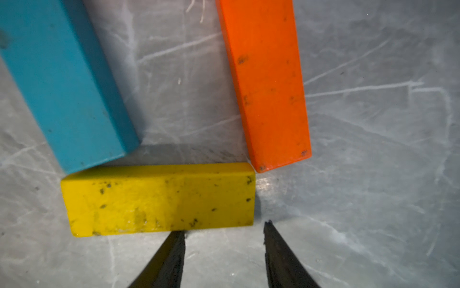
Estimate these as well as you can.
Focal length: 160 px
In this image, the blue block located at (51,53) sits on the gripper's left.
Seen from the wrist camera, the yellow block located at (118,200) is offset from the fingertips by 5.1 cm left.
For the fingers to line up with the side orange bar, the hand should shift 1.3 cm right.
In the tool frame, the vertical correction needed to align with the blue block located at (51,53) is 8.8 cm up.
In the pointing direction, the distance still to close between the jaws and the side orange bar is 1.8 cm.
